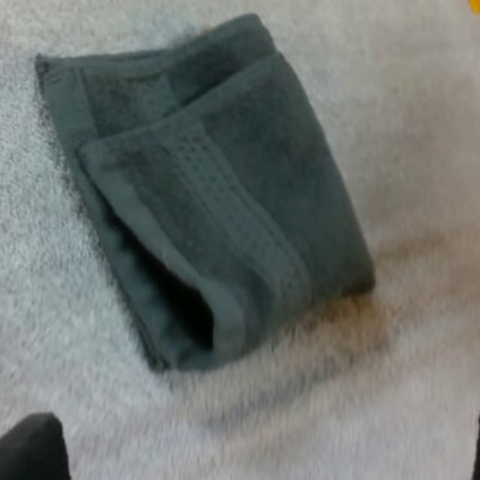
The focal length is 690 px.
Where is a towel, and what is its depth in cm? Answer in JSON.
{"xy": [205, 172], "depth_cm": 35.0}
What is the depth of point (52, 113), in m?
0.317
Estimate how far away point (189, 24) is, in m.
0.385
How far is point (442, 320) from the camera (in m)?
0.449
